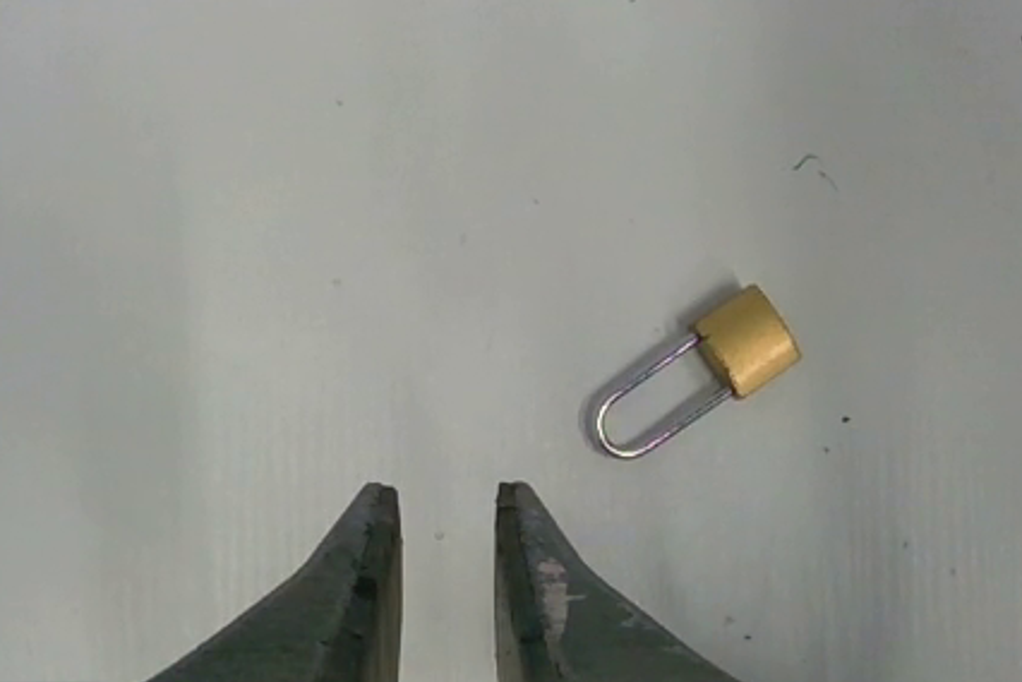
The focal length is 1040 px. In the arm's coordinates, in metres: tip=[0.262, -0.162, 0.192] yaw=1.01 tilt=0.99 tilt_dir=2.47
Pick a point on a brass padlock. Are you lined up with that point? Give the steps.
Brass padlock: pixel (744, 342)
Where the gripper would land if lowered vertically: (354, 488)
Error right in the image ≈ 0.125 m
Error up in the image ≈ 0.047 m
Image right, in the arm's axes = (cos(yaw), sin(yaw)) = (cos(1.01), sin(1.01)) = (0.532, 0.847)
Image up, in the arm's axes = (-sin(yaw), cos(yaw)) = (-0.847, 0.532)
Move = error right × image right + error up × image up = 0.125 × (0.532, 0.847) + 0.047 × (-0.847, 0.532) = (0.027, 0.131) m
New position = tip + move = (0.262, -0.162) + (0.027, 0.131) = (0.289, -0.031) m
Length of the move = √(0.027² + 0.131²) = 0.134 m
Lined up (within 0.02 m)? 0.134 ≥ 0.02, so no
